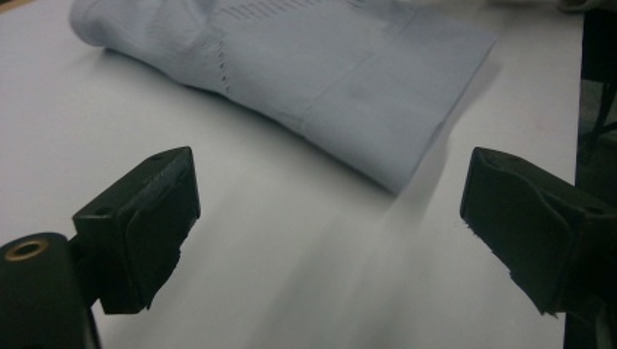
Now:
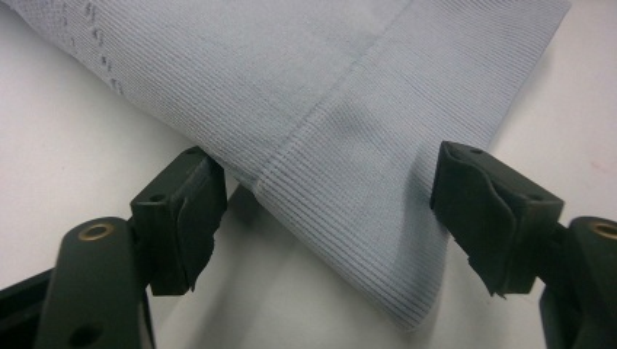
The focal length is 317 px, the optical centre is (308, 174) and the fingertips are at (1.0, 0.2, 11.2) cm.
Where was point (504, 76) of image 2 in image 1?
[456, 76]
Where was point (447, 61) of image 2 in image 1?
[418, 68]
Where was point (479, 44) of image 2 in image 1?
[440, 59]
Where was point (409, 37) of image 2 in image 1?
[393, 55]
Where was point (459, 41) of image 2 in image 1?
[426, 58]
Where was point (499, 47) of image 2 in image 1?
[453, 60]
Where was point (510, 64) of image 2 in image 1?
[460, 70]
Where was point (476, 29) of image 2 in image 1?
[438, 52]
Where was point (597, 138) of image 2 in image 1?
[540, 113]
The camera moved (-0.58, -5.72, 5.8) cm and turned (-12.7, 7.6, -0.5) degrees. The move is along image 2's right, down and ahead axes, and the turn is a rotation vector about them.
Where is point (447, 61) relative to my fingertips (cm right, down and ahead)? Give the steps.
Same point in image 1: (418, 68)
Lens distortion: small
With the camera's turn undone = (418, 68) rotated by (12.7, -7.6, 0.5) degrees = (383, -11)
Parallax in y = -11 - 61 = -72 px
Pixels from centre = -11 - 174 = -185 px
Depth = (focal length · move down - pixels from centre · move ahead) / parallax = (317 · (-5.72) - (-185) · 5.8) / (-72) = (-1813.24 - (-1073)) / (-72) = -740.24 / (-72) = 10.3 cm
Right of the camera = (x - centre x) · depth / focal length = (447 - 308) · 10.3 / 317 = 4.5 cm
Down from the camera = (y - centre y) · depth / focal length = (61 - 174) · 10.3 / 317 = -3.7 cm
From the fingertips = (right, down, depth) - fingertips = (4.5, -3.7, 10.3) - (1.0, 0.2, 11.2) = (3.5, -3.9, -0.9) cm
Between the fingers? no
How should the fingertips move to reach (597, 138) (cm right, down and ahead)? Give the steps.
Same point in image 1: (540, 113)
Lens distortion: small
With the camera's turn undone = (540, 113) rotated by (12.7, -7.6, 0.5) degrees = (494, 46)
Parallax in x = 494 - 597 = -103 px
Pixels from centre = 494 - 308 = 186 px
Depth = (focal length · move right - pixels from centre · move ahead) / parallax = (317 · (-0.58) - 186 · 5.8) / (-103) = (-183.86 - 1078.8) / (-103) = -1262.66 / (-103) = 12.3 cm
Right of the camera = (x - centre x) · depth / focal length = (597 - 308) · 12.3 / 317 = 11.2 cm
Down from the camera = (y - centre y) · depth / focal length = (138 - 174) · 12.3 / 317 = -1.4 cm
From the fingertips = (right, down, depth) - fingertips = (11.2, -1.4, 12.3) - (1.0, 0.2, 11.2) = (10.2, -1.6, 1.1) cm
Between the fingers? no
